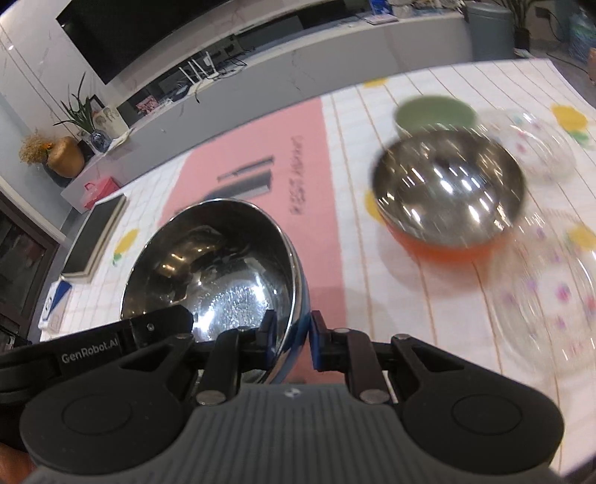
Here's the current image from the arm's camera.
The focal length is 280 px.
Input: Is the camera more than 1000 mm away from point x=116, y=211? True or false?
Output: False.
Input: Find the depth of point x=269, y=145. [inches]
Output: 17.0 in.
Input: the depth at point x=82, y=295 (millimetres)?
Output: 438 mm.
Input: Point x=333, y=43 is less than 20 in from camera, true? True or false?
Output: False.
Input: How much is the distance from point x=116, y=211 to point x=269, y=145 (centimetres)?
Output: 37.3 cm.
